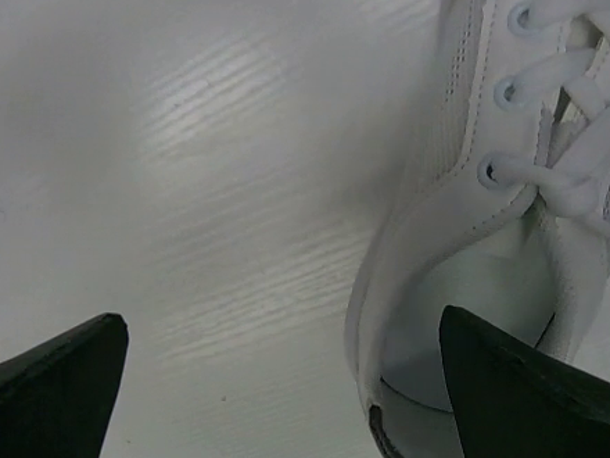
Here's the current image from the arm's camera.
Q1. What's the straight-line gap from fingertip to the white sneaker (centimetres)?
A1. Distance from the claw tips to the white sneaker is estimated at 11.2 centimeters.

